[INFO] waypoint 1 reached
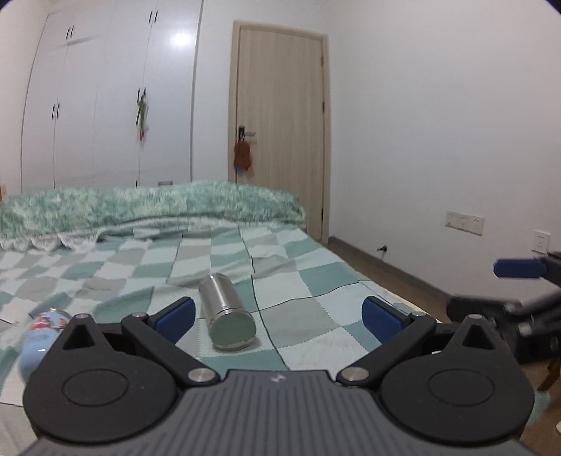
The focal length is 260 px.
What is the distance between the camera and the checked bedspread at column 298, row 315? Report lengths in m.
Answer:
0.40 m
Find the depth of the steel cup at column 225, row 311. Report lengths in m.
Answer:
0.33 m
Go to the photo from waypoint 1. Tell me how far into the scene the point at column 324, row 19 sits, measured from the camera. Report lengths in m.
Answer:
2.00 m
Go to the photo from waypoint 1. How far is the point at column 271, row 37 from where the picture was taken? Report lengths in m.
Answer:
1.92 m
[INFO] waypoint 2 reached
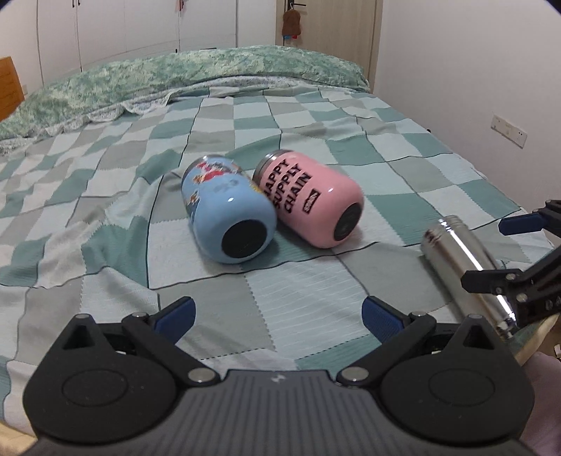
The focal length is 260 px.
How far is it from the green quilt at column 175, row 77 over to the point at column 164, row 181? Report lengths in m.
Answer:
0.64 m
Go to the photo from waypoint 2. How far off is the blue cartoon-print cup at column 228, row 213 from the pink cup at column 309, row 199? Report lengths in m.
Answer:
0.08 m
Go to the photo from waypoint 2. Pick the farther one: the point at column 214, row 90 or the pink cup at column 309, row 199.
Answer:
the point at column 214, row 90
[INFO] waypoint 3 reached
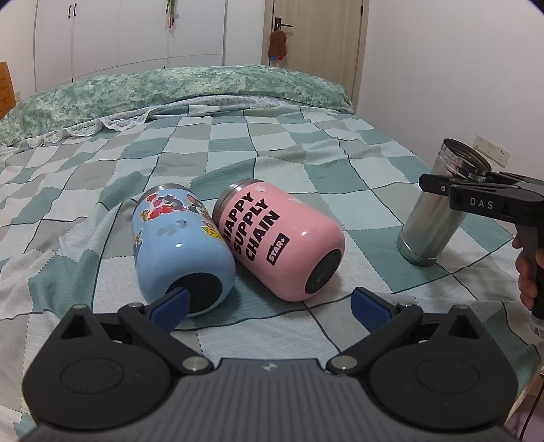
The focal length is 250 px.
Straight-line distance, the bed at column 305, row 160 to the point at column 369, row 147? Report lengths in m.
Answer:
0.18 m
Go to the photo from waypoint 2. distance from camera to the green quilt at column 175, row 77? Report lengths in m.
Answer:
0.75 m
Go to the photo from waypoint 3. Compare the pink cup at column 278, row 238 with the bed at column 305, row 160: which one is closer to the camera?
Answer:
the pink cup
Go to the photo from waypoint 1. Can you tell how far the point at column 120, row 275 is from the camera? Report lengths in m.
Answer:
0.54 m
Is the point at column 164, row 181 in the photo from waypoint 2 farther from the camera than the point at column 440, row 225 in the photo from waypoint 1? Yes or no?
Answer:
no
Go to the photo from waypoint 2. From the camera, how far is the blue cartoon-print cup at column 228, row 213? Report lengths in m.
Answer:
0.23 m
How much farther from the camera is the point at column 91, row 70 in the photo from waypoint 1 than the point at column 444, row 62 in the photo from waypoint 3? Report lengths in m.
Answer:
0.39 m
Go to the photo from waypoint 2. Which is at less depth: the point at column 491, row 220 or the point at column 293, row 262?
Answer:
the point at column 293, row 262
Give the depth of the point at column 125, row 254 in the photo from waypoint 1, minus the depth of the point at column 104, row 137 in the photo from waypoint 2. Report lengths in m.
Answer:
0.11 m
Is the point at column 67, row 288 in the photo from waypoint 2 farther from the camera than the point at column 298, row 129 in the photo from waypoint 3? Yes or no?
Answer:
no
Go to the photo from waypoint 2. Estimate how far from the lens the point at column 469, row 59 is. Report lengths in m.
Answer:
1.02 m
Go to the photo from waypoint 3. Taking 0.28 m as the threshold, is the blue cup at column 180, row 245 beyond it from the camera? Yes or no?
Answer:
no
